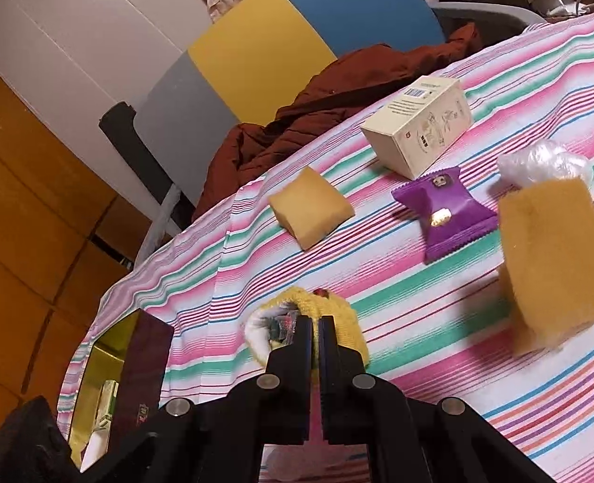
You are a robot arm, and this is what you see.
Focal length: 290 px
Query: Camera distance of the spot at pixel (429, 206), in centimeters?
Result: Maybe 16.8 centimeters.
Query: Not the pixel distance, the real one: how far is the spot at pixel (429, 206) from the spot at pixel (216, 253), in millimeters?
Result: roughly 286 millimeters
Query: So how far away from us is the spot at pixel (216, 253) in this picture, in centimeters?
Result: Estimated at 37.7 centimeters.
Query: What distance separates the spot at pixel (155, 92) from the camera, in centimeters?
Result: Depth: 87.6 centimeters.
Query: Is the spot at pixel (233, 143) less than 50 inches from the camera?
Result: Yes.
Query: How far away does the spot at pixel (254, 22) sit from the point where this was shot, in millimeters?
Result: Roughly 711 millimeters from the viewpoint.
